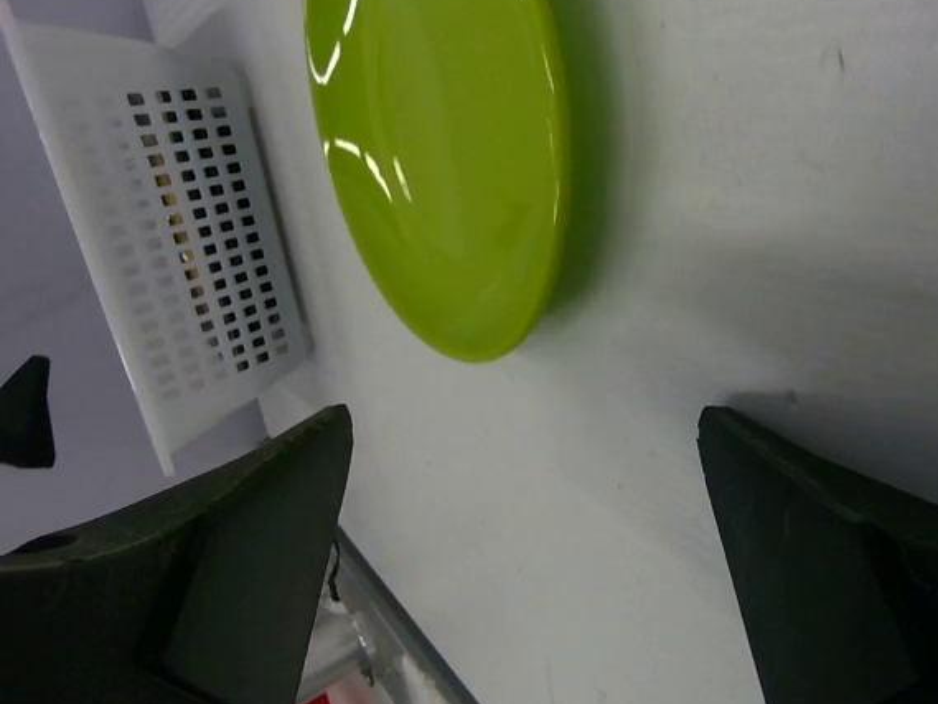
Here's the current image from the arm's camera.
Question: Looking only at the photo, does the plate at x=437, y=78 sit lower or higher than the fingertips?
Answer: higher

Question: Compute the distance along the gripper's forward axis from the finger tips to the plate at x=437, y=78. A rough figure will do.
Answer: 0.11 meters

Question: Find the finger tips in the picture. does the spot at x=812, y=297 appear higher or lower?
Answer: higher

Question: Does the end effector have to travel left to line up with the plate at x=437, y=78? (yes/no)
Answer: yes

